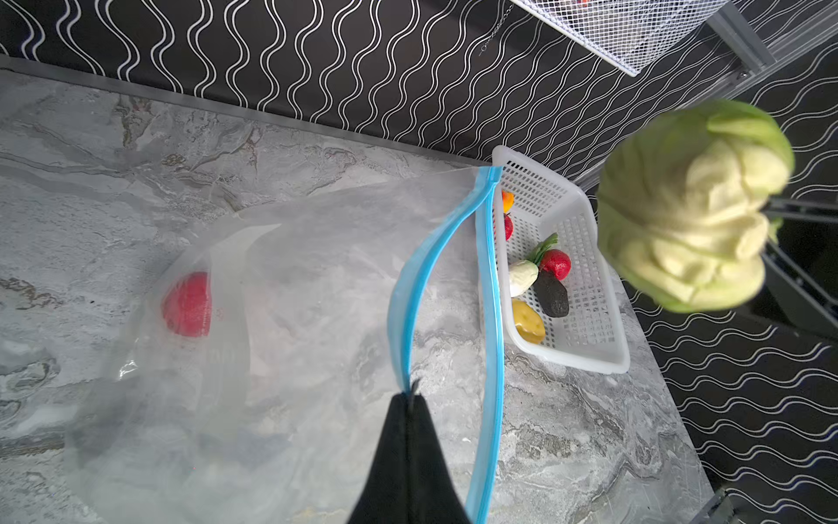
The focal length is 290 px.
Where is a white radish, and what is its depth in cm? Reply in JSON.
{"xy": [522, 276], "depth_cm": 50.6}
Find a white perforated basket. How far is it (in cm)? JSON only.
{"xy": [585, 360], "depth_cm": 42.0}
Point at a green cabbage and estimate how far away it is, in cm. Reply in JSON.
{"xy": [688, 204], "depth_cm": 12.9}
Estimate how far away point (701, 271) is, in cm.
13.4
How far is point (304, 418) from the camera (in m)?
0.326
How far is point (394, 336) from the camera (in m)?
0.109
